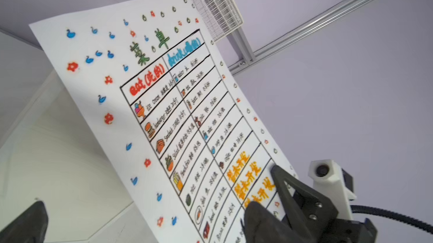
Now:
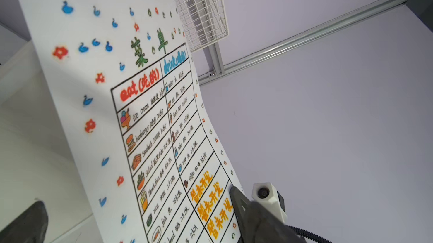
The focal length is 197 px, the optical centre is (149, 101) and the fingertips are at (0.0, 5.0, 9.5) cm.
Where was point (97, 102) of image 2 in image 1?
[110, 99]
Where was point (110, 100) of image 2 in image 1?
[121, 95]
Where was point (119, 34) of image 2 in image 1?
[117, 43]
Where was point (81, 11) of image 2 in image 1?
[82, 33]
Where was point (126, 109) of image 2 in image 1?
[138, 102]
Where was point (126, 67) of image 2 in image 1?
[130, 67]
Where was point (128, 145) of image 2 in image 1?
[148, 132]
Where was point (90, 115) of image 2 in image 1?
[106, 110]
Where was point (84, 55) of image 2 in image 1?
[91, 64]
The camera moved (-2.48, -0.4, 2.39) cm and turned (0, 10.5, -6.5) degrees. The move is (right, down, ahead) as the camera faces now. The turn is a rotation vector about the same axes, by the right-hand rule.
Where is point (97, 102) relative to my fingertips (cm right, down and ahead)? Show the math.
In image 1: (110, 99)
Lens distortion: small
With the camera's turn undone = (110, 99) rotated by (0, -10.5, 6.5) degrees = (71, 92)
Disparity in x = 71 - 97 = -26 px
Pixels from centre = 71 - 149 = -78 px
Depth = (focal length · move right - pixels from centre · move ahead) / disparity = (197 · (-2.48) - (-78) · 2.39) / (-26) = (-488.56 - (-186.42)) / (-26) = -302.14 / (-26) = 11.6 cm
Right of the camera = (x - centre x) · depth / focal length = (97 - 149) · 11.6 / 197 = -3.1 cm
Down from the camera = (y - centre y) · depth / focal length = (102 - 101) · 11.6 / 197 = 0.1 cm
Offset = (right, down, depth) - fingertips = (-3.1, 0.1, 11.6) - (0.0, 5.0, 9.5) = (-3.1, -4.9, 2.1) cm
Between the fingers? no
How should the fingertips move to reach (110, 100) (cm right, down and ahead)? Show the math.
In image 1: (121, 95)
Lens distortion: small
With the camera's turn undone = (121, 95) rotated by (0, -10.5, 6.5) degrees = (84, 89)
Disparity in x = 84 - 110 = -26 px
Pixels from centre = 84 - 149 = -65 px
Depth = (focal length · move right - pixels from centre · move ahead) / disparity = (197 · (-2.48) - (-65) · 2.39) / (-26) = (-488.56 - (-155.35)) / (-26) = -333.21 / (-26) = 12.8 cm
Right of the camera = (x - centre x) · depth / focal length = (110 - 149) · 12.8 / 197 = -2.5 cm
Down from the camera = (y - centre y) · depth / focal length = (100 - 101) · 12.8 / 197 = -0.1 cm
Offset = (right, down, depth) - fingertips = (-2.5, -0.1, 12.8) - (0.0, 5.0, 9.5) = (-2.5, -5.1, 3.3) cm
Between the fingers? no
